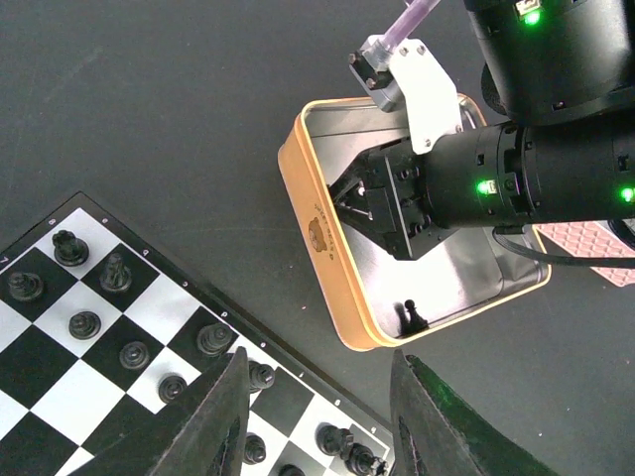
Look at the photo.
the board at column 60, row 389 z-depth: 204 millimetres
the lone black pawn at column 412, row 315 depth from viewpoint: 305 millimetres
the spot at pixel column 594, row 235 depth value: 383 millimetres
camera-to-spot at pixel column 515, row 263 distance: 348 millimetres
line length the board at column 60, row 389 to the lone black pawn at column 412, row 315: 235 millimetres
range offset the spot at pixel column 617, row 404 behind the spot at pixel column 36, row 224: 148 millimetres
